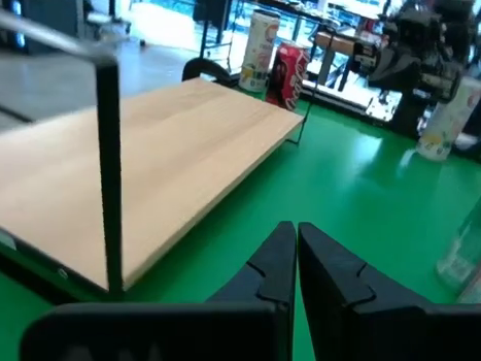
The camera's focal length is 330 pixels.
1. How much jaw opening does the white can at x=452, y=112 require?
2.2 in
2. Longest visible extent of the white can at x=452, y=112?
6.0 in
